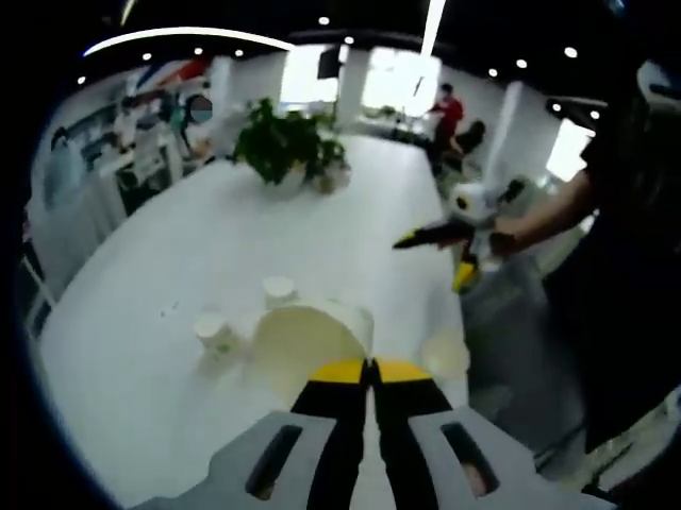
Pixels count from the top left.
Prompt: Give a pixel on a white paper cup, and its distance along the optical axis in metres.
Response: x=303, y=346, 0.112 m

